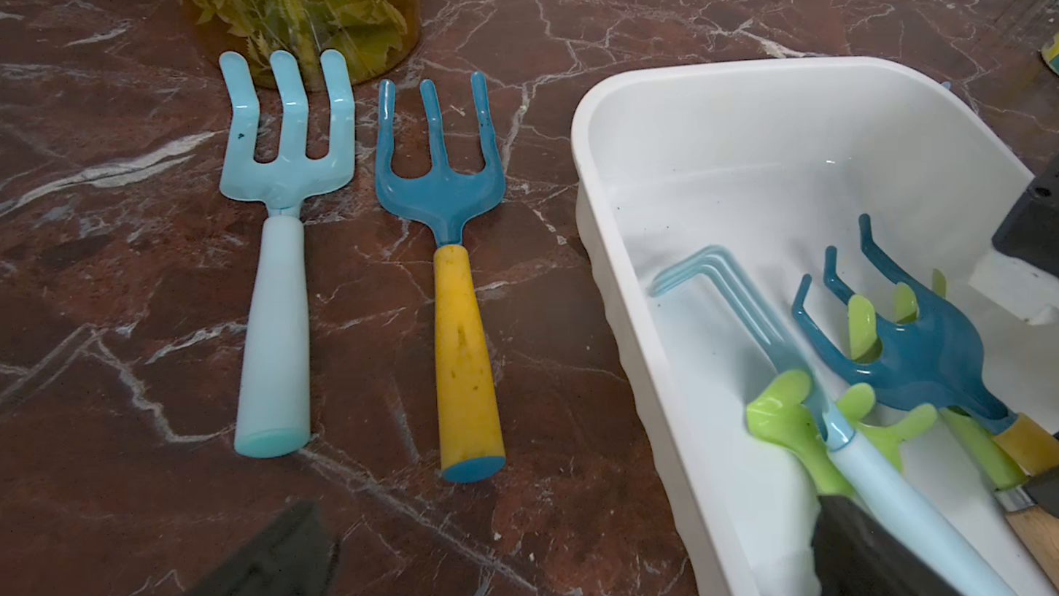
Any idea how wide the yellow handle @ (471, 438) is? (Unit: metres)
0.023 m
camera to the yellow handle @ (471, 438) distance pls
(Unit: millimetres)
193 mm
